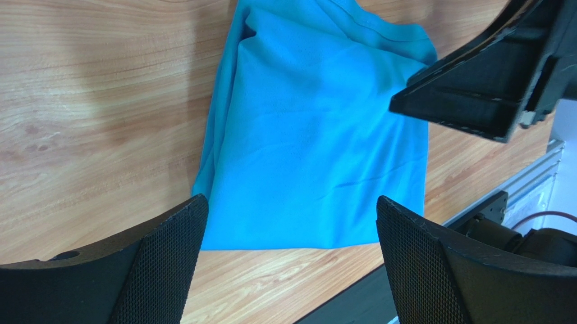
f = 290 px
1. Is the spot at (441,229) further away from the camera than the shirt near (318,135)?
No
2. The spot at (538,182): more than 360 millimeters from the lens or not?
Yes
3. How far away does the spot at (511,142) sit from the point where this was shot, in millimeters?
Around 468 millimeters
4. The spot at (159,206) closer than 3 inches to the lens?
No
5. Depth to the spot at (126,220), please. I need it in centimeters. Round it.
Around 21 centimeters
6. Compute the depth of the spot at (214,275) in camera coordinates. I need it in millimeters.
Around 259 millimeters
